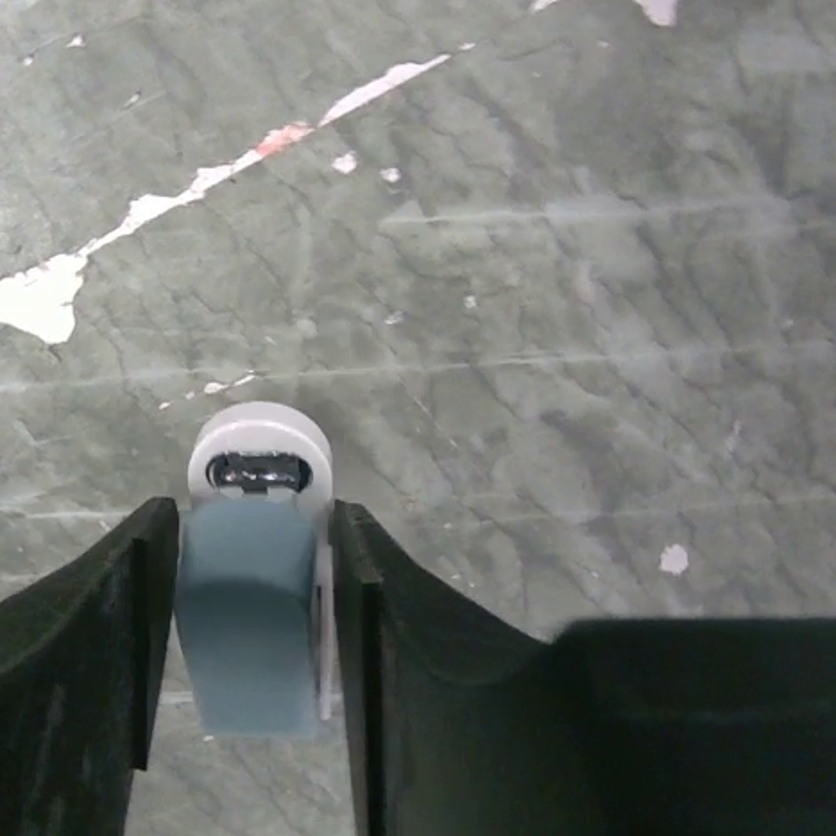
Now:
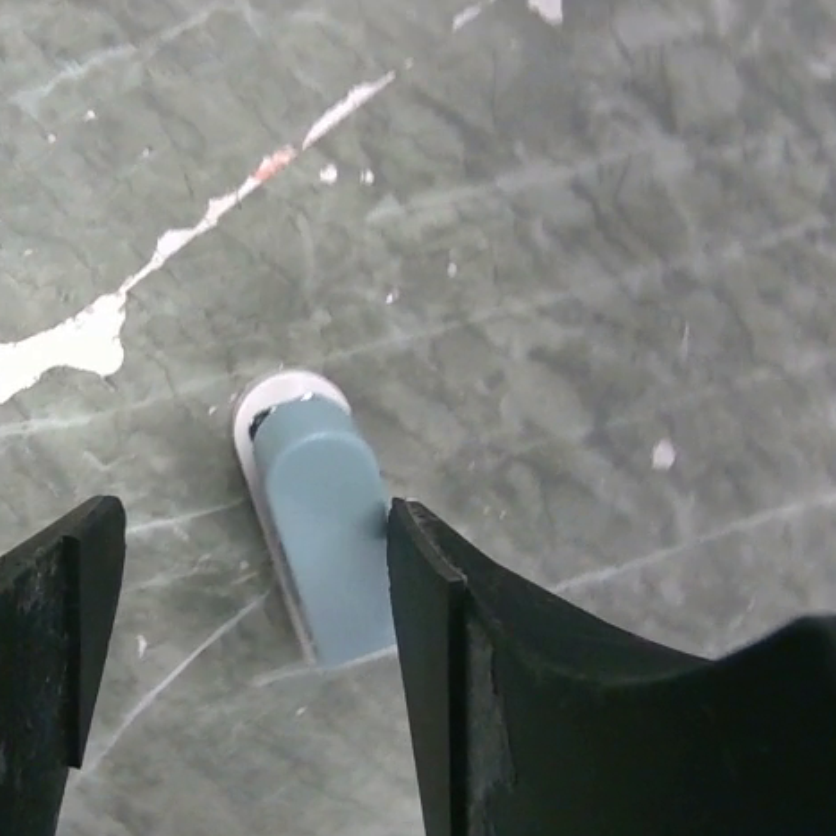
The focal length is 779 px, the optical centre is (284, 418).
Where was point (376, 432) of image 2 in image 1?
[345, 467]
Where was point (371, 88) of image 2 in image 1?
[415, 69]
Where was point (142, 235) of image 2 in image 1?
[115, 194]
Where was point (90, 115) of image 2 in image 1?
[76, 42]
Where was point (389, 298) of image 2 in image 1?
[389, 320]
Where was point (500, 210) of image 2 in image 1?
[542, 243]
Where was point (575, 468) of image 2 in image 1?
[567, 552]
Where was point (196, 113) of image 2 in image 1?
[199, 62]
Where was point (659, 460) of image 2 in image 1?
[668, 564]
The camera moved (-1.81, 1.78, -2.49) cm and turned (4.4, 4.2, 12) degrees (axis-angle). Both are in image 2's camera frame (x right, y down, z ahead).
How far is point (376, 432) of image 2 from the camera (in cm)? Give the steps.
In image 1: (345, 467)
Lens distortion: small
Corrected for the turn = (345, 467) rotated by (-4.4, -4.2, -12) degrees = (304, 519)
Shift in y = 519 - 432 = 87 px
Pixels from centre = 519 - 418 = 101 px
Depth = (focal length * move down - pixels from centre * move ahead) / shift = (779 * 1.78 - 101 * (-2.49)) / 87 = (1386.62 - (-251.49)) / 87 = 1638.11 / 87 = 18.8 cm
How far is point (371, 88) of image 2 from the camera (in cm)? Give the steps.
In image 1: (415, 69)
Lens distortion: small
Corrected for the turn = (415, 69) rotated by (-4.4, -4.2, -12) degrees = (288, 127)
Shift in x = 288 - 371 = -83 px
Pixels from centre = 288 - 284 = 4 px
Depth = (focal length * move right - pixels from centre * move ahead) / shift = (779 * (-1.81) - 4 * (-2.49)) / (-83) = (-1409.99 - (-9.96)) / (-83) = -1400.03 / (-83) = 16.9 cm
